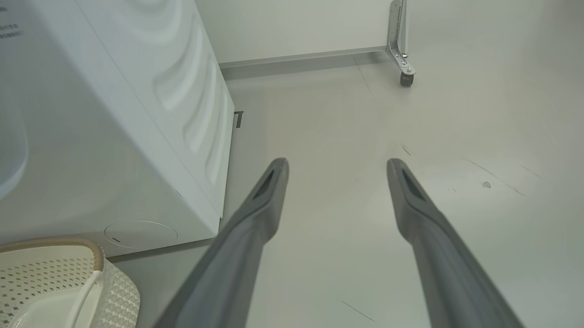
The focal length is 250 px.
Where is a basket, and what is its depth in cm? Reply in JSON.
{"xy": [66, 290], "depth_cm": 45.8}
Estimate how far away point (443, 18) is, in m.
1.37
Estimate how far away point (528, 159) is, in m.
0.64
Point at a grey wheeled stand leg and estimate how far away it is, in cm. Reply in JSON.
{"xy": [408, 72], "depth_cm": 85.9}
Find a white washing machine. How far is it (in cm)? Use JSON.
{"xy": [116, 106], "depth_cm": 28.1}
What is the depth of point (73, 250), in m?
0.40
